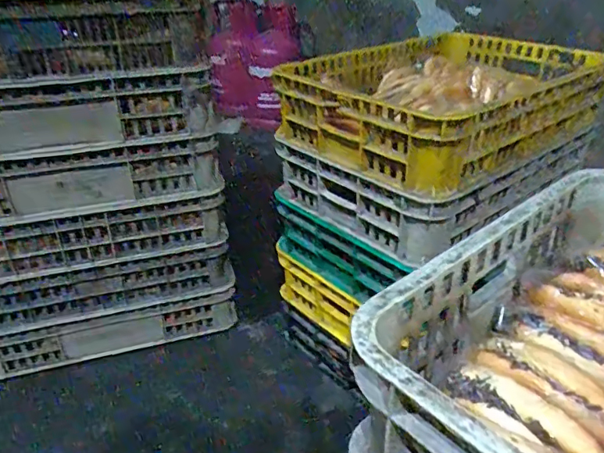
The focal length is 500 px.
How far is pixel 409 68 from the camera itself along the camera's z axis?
1231mm

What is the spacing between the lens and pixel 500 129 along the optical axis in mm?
822

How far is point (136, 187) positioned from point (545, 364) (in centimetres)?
98.2

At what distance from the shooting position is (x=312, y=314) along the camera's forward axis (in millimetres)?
1202

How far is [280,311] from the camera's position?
1302 millimetres

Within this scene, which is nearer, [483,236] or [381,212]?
[483,236]

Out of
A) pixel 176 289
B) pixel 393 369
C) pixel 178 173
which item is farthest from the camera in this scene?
pixel 176 289

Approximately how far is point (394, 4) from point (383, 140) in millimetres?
493

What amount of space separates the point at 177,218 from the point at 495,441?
989mm

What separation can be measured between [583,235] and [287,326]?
2.812 ft

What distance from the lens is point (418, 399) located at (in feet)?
0.954

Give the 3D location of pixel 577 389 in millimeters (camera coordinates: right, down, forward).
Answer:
(203, 120, 373)

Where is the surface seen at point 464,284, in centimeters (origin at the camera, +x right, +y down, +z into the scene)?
(13.6, 4.9, 42.3)

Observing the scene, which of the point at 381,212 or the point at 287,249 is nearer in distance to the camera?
the point at 381,212

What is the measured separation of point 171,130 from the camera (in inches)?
39.84

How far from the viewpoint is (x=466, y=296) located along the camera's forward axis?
433 millimetres

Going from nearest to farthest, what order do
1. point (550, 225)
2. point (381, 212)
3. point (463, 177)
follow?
point (550, 225), point (463, 177), point (381, 212)

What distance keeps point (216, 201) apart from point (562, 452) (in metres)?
0.934

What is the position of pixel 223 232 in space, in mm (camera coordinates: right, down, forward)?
(-191, 14, 1211)

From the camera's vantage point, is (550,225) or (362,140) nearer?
(550,225)

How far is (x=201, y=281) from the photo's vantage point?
4.184 feet

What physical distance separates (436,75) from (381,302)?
1.032m

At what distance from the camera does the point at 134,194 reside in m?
1.203
